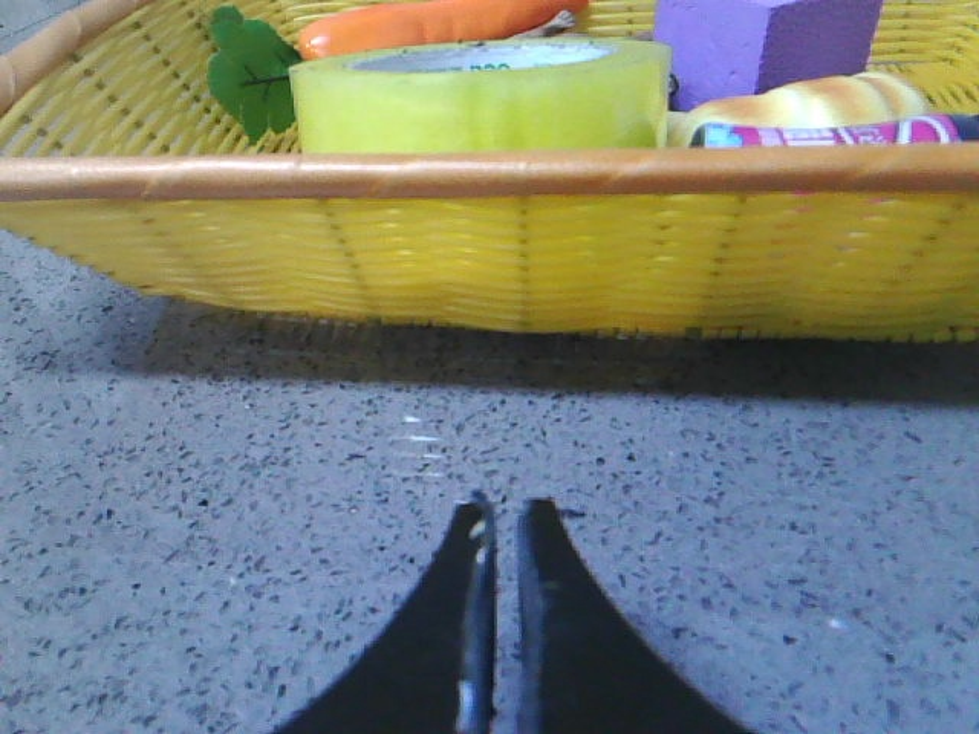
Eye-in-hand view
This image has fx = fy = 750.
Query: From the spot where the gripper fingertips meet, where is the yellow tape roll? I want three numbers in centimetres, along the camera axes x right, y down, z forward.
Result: (0.9, -9.5, 6.7)
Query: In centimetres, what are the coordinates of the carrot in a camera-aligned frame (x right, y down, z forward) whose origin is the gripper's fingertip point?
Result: (-2.8, -17.9, 21.9)
